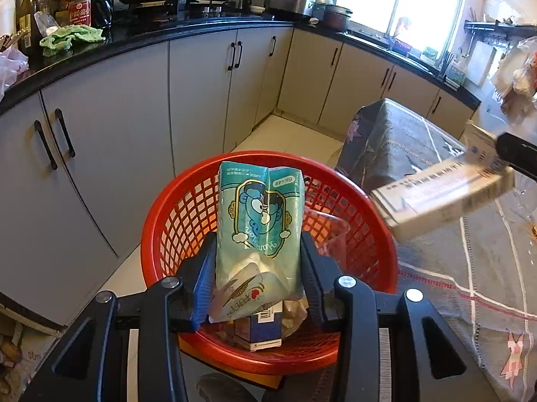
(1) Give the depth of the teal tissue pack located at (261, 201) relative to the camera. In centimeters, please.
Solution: 11.9 cm
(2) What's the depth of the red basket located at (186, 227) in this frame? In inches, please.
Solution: 8.5 in
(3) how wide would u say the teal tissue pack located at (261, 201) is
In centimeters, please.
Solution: 3.9 cm
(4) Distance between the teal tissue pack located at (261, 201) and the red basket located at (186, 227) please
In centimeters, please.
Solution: 12.5 cm
